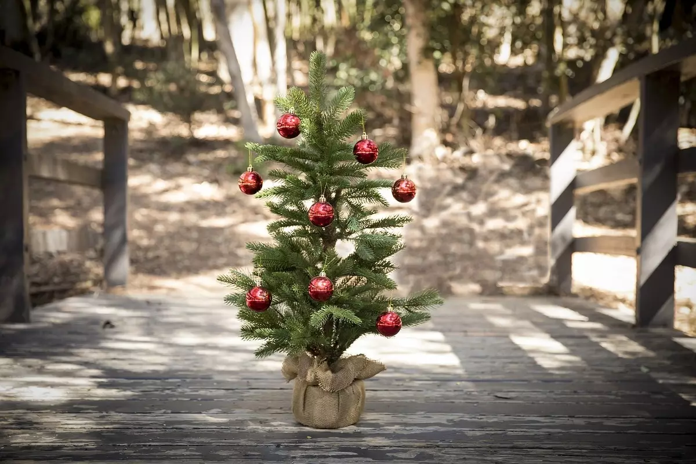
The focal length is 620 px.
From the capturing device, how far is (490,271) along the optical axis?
806 centimetres

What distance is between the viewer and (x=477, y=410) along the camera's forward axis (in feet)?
8.43

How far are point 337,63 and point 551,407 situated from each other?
1079 centimetres

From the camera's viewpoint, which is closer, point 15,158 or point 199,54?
point 15,158

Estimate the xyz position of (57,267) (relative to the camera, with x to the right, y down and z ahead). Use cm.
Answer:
(-350, 42, 752)

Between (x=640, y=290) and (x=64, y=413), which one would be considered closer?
(x=64, y=413)

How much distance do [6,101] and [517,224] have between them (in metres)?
7.12

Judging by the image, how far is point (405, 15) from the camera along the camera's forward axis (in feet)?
36.0

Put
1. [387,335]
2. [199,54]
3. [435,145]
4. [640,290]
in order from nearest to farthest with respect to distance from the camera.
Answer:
1. [387,335]
2. [640,290]
3. [435,145]
4. [199,54]

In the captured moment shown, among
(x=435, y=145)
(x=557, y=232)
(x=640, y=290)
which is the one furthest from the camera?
(x=435, y=145)

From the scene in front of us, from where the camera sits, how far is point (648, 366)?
3234mm

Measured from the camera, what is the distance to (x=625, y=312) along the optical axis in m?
4.82

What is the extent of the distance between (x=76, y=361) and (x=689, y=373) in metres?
3.11

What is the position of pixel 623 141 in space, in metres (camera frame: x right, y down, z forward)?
(5.27, -1.73, 11.93)

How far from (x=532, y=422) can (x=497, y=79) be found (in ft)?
42.5

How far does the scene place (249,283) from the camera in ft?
8.23

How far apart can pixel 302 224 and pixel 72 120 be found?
13.1 m

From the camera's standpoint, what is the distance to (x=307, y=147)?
248 centimetres

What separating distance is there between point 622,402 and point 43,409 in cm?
241

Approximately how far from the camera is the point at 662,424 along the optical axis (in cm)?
240

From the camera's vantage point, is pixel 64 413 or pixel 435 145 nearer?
pixel 64 413

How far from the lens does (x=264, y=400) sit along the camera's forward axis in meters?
2.71

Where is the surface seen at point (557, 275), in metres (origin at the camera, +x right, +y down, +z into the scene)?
(1.94, 0.40, 5.80)
